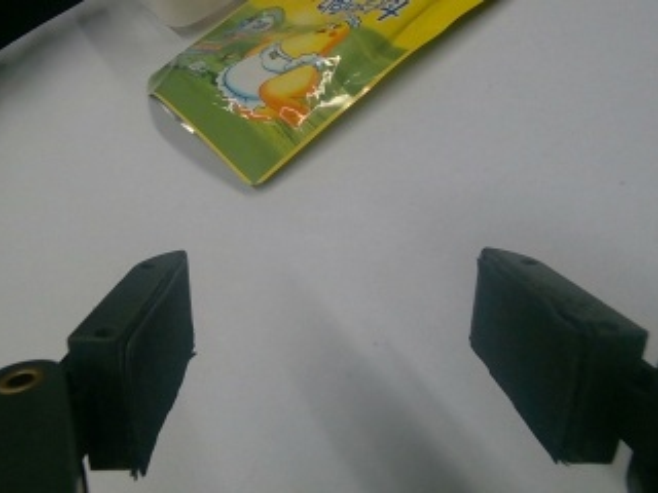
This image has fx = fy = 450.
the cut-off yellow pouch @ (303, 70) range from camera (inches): 8.5
